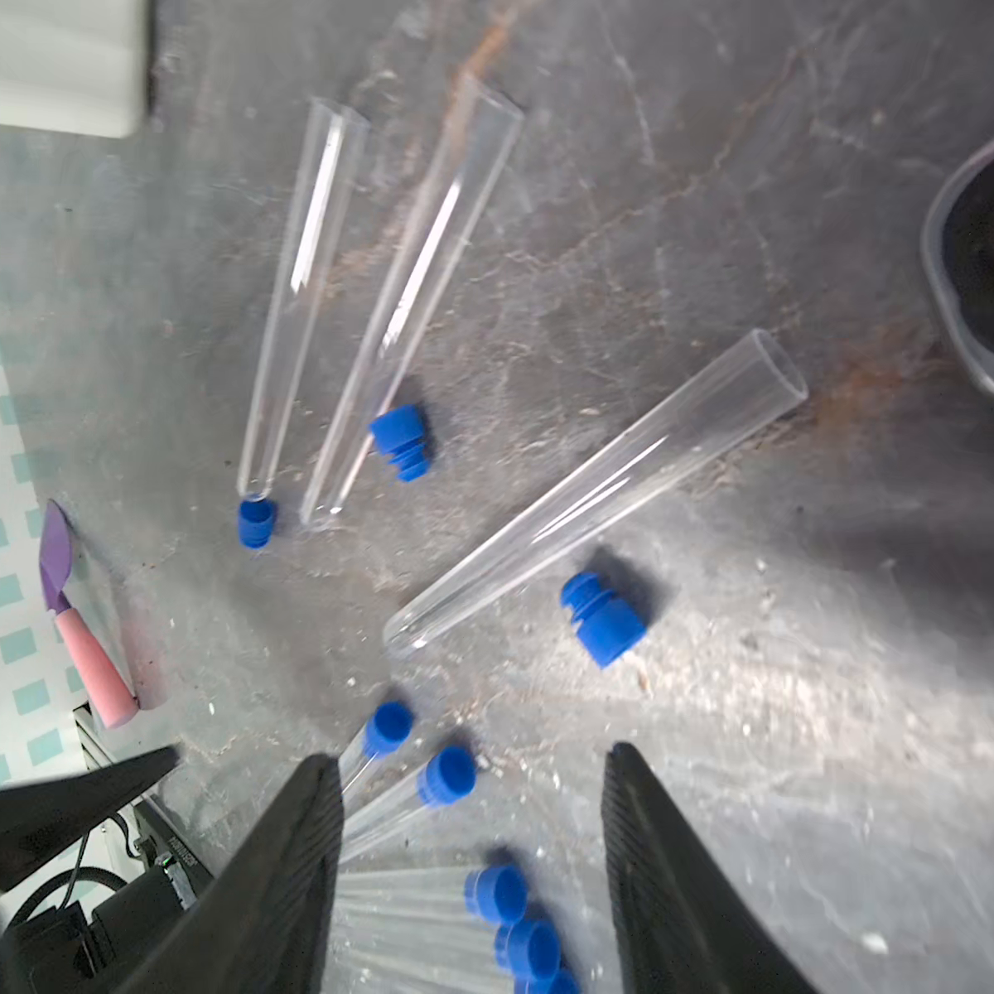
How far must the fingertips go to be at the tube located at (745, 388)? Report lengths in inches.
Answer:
roughly 3.6 in
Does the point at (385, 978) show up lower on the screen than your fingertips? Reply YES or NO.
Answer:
YES
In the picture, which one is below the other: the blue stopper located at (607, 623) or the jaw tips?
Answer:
the jaw tips
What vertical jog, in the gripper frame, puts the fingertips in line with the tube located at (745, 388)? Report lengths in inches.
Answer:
up: 2.1 in
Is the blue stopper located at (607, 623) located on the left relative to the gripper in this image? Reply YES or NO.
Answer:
NO
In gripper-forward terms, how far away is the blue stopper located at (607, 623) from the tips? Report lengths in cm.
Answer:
roughly 4.3 cm
